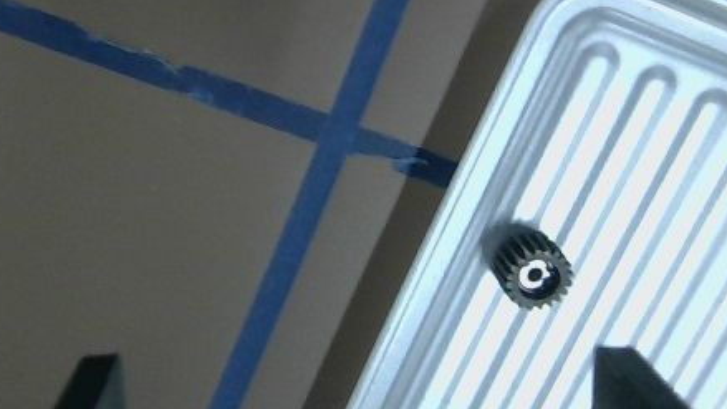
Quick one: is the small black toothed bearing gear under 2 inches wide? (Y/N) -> Y
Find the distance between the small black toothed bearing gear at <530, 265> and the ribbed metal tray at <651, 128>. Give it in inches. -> 2 inches
